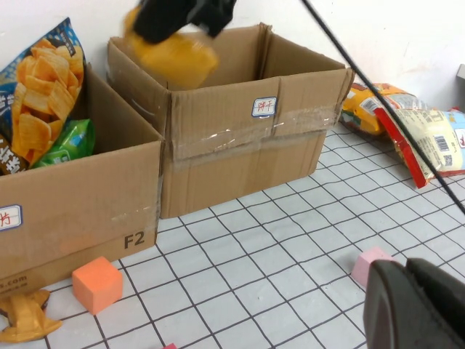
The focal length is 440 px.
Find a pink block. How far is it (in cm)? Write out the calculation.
Location: (360, 270)
Endpoints: (354, 279), (383, 251)
Span in the image = sqrt((383 - 354)**2 + (279 - 251)**2) = 40 px
Real span ~ 4.8 cm
Depth = focal length * real span / span in the image = 440 * 4.8 / 40 = 52.8 cm
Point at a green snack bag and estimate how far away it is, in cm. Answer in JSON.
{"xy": [75, 143], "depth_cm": 50.1}
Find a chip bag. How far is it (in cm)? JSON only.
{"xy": [41, 83], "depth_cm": 43.8}
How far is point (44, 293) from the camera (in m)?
0.445
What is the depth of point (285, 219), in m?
0.615
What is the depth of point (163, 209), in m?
0.565
